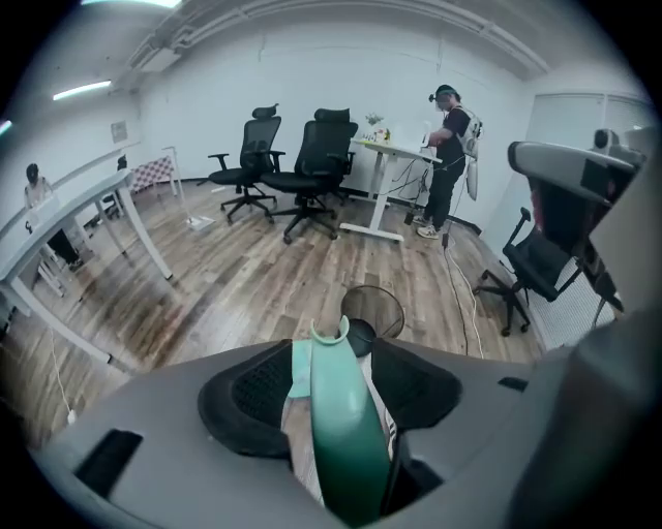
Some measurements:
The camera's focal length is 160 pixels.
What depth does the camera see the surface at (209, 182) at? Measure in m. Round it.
It's 2.44m away.
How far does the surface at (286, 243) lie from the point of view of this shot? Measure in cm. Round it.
Depth: 118cm.
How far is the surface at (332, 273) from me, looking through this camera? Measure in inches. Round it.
Its depth is about 39in.
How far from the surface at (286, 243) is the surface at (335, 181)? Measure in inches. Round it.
Roughly 24in in a straight line.
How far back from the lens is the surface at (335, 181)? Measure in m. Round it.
1.08m.
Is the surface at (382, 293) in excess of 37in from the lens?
No
